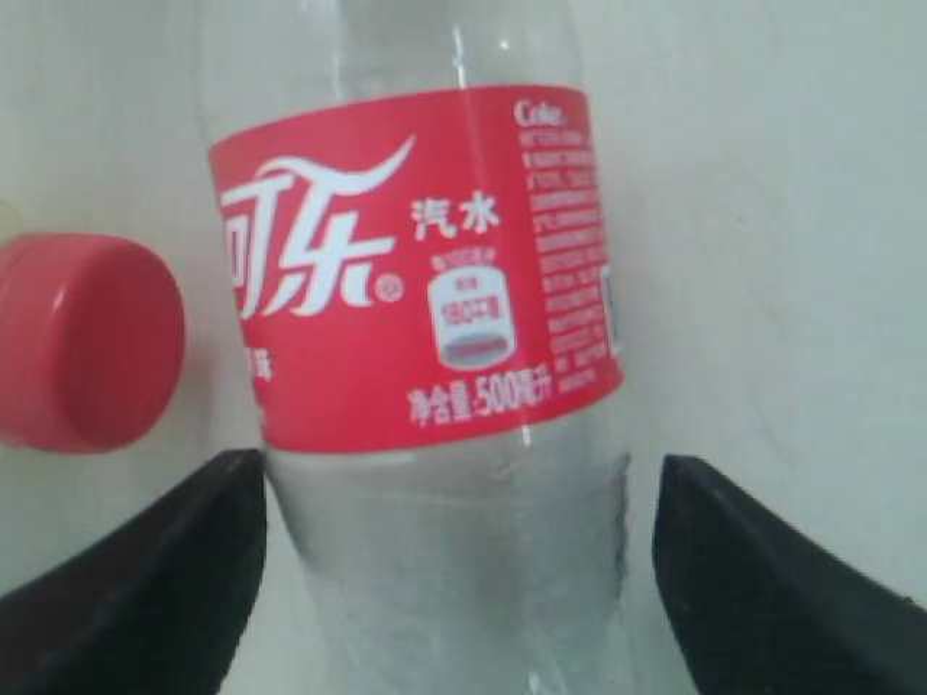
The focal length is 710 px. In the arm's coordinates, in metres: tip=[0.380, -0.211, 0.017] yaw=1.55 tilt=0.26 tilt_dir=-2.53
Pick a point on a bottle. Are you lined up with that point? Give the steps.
Bottle: at (422, 277)
Spot straight below the gripper: (470, 505)
Error right in the image ≈ -0.002 m
Error up in the image ≈ 0.041 m
Image right, in the arm's axes = (cos(yaw), sin(yaw)) = (cos(1.55), sin(1.55)) = (0.021, 1.000)
Image up, in the arm's axes = (-sin(yaw), cos(yaw)) = (-1.000, 0.021)
Move = error right · image right + error up · image up = -0.002 · (0.021, 1.000) + 0.041 · (-1.000, 0.021) = (-0.041, -0.001) m
Target = tip + move = (0.380, -0.211) + (-0.041, -0.001) = (0.339, -0.212) m
Length of the move = √((-0.041)² + (-0.001)²) = 0.041 m
Lined up (within 0.02 m)? 0.041 ≥ 0.02, so no
